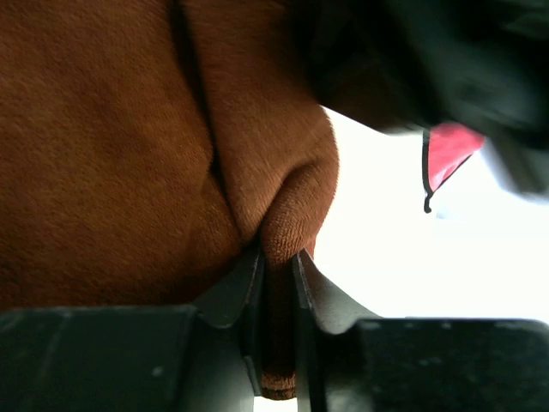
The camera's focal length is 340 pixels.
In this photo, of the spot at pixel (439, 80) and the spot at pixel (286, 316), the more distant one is the spot at pixel (286, 316).
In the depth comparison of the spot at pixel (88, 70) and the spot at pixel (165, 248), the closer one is the spot at pixel (88, 70).
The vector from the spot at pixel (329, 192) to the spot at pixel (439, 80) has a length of 9.0 centimeters.
